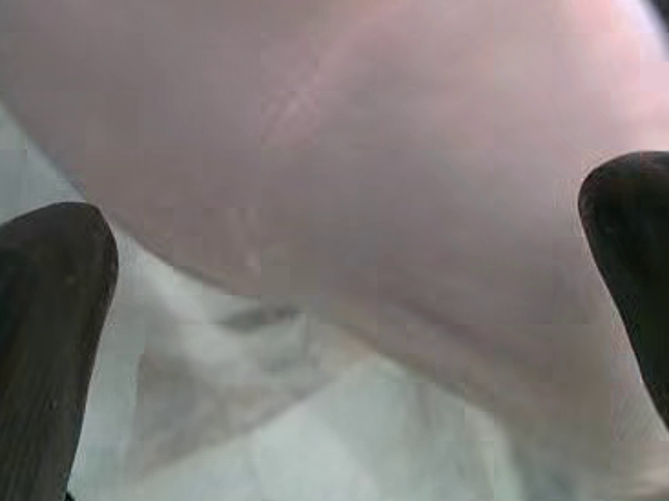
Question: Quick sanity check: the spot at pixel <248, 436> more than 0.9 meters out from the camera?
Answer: nope

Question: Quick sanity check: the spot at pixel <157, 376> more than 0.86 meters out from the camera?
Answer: nope

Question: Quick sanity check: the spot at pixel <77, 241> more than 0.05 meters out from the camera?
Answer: yep

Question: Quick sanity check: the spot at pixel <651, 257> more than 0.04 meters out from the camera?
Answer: yep

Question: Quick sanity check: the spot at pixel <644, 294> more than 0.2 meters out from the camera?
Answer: nope

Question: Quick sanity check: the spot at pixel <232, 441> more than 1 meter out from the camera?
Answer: nope

